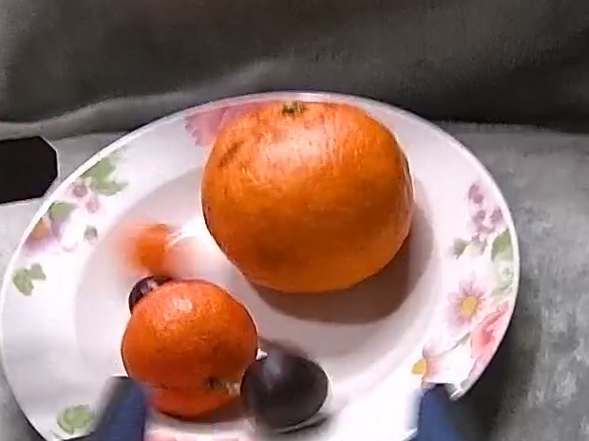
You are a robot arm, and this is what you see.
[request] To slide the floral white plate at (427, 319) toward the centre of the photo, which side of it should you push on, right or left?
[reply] right
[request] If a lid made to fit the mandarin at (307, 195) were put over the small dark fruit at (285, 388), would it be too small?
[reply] no
